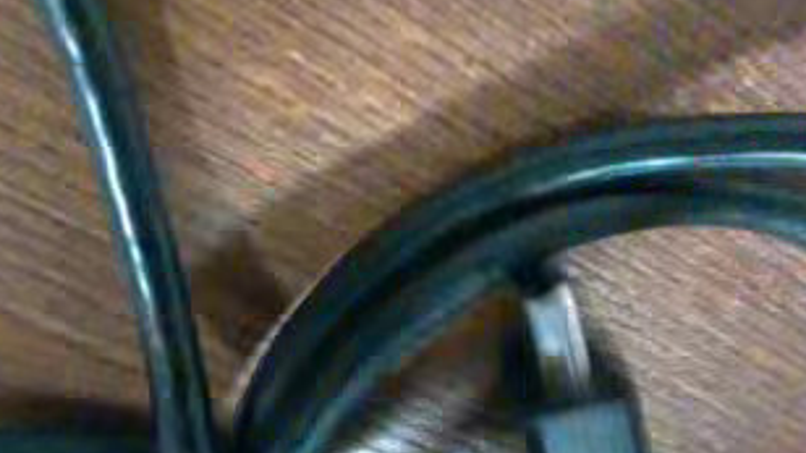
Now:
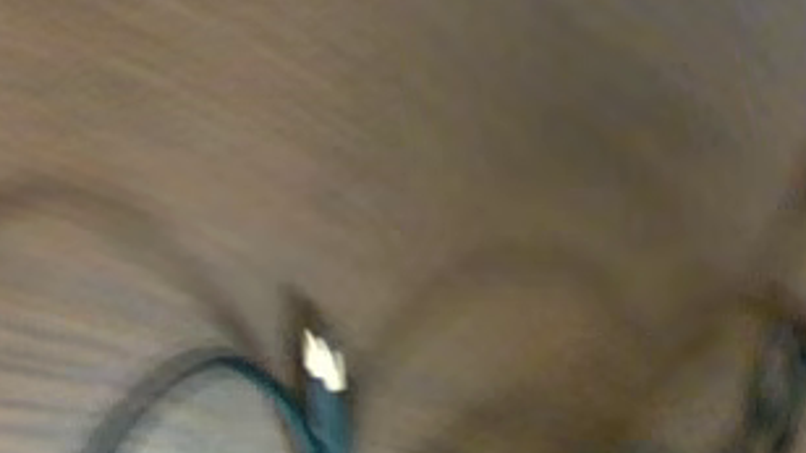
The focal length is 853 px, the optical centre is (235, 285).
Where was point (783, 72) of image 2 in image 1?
out of view
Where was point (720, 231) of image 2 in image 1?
out of view
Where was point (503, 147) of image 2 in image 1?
out of view
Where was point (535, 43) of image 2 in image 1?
out of view
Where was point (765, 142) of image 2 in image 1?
out of view
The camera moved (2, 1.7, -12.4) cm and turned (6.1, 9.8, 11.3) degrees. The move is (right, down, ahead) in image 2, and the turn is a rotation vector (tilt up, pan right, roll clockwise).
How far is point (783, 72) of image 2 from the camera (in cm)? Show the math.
Match in image 1: out of view, so can't triangulate
Depth ≈ 29.0 cm
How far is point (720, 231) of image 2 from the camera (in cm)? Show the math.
Match in image 1: out of view, so can't triangulate
Depth ≈ 29.1 cm
